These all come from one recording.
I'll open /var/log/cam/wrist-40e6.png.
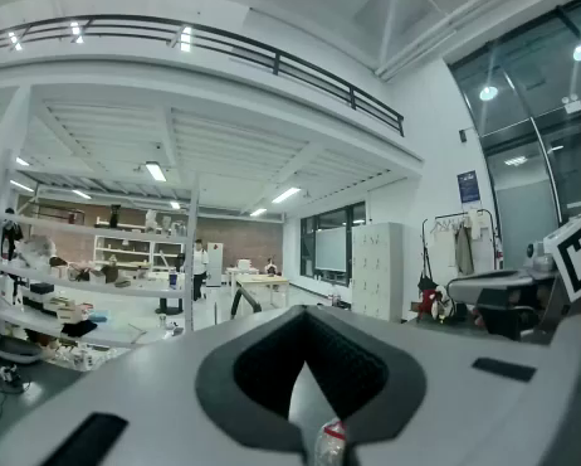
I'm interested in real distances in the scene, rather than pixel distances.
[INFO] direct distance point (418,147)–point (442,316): 2.8 m
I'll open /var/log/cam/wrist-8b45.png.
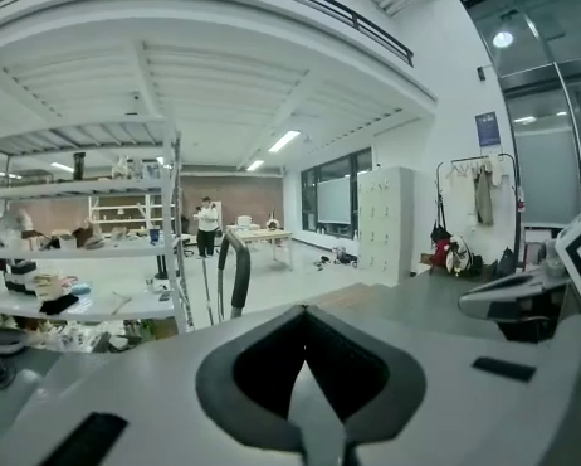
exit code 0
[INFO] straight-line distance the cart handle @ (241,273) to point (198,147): 4.9 m
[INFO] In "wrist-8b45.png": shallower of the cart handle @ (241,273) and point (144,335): the cart handle @ (241,273)
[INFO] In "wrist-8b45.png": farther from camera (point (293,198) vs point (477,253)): point (293,198)
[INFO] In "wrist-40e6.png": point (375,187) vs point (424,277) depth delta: 1.2 m
